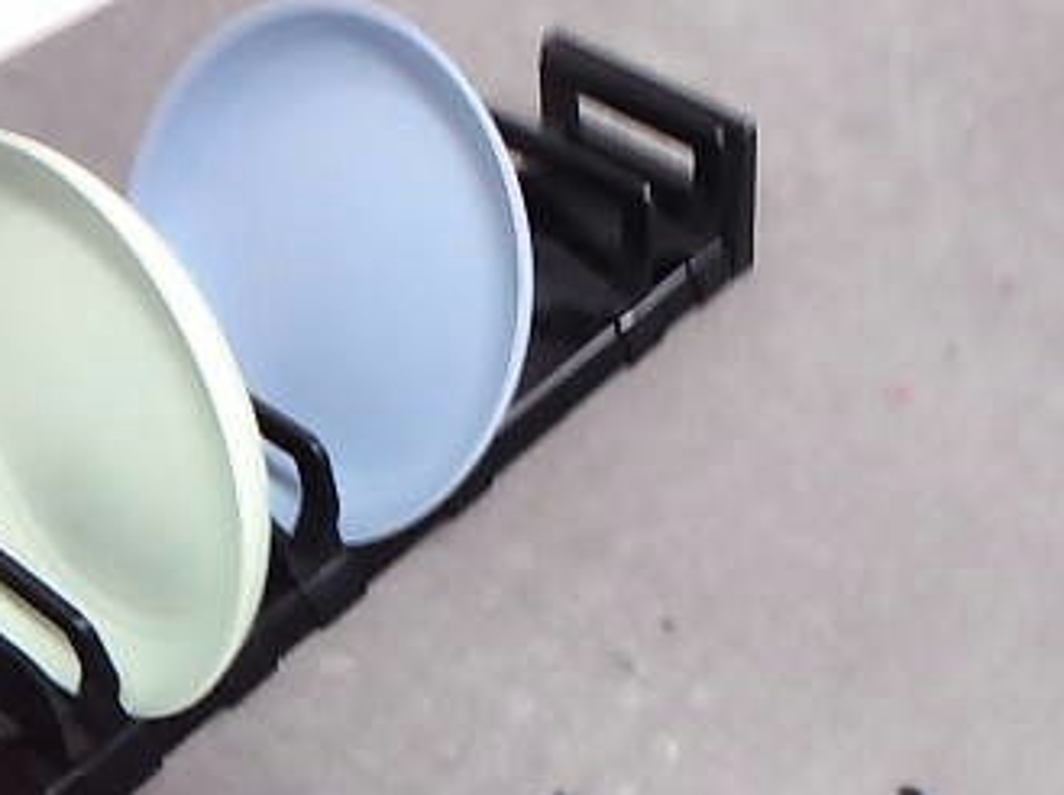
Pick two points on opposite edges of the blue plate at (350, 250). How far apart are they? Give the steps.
Physical span ≈ 18.3 cm
Edges: (229, 23), (486, 441)
Apparent span = √((486 − 229)² + (441 − 23)²) = 491 px
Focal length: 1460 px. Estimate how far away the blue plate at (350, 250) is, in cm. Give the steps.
Depth = focal length × physical span / apparent span = 1460 × 18.3 / 491 = 54.4 cm
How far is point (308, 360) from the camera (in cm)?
56.7
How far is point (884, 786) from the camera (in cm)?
51.5
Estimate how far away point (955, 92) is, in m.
0.784
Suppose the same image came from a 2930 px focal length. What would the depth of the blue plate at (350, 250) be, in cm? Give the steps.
Depth = focal length × physical span / apparent span = 2930 × 18.3 / 491 = 109.2 cm
